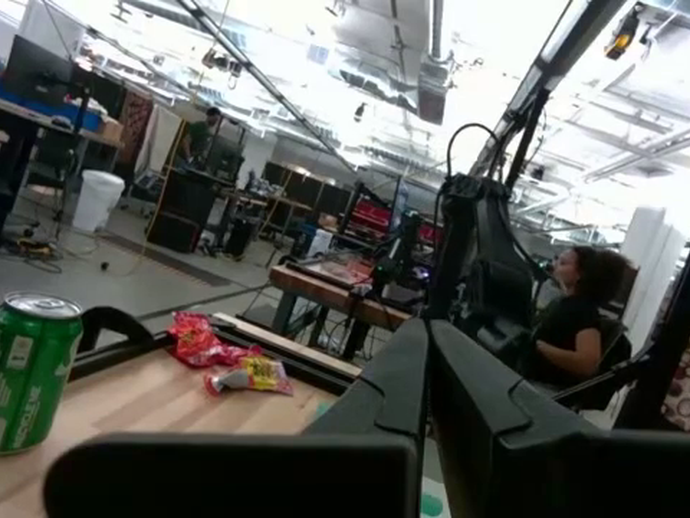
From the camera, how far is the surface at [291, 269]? About 200.1 centimetres from the camera.
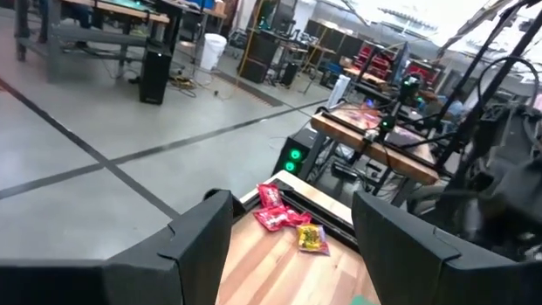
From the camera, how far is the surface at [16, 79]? About 263.9 centimetres from the camera.
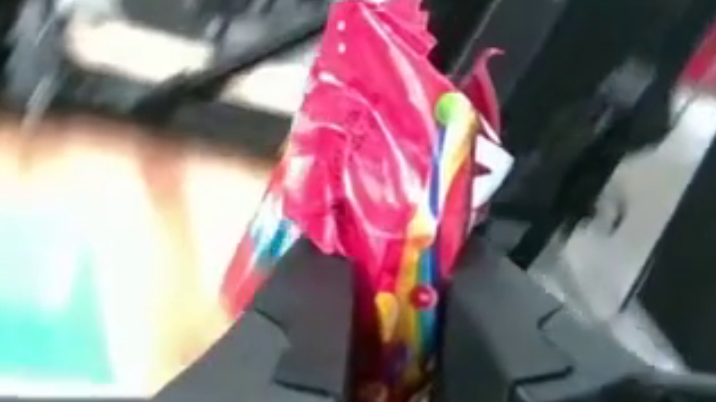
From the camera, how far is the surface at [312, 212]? About 9.8 centimetres from the camera.
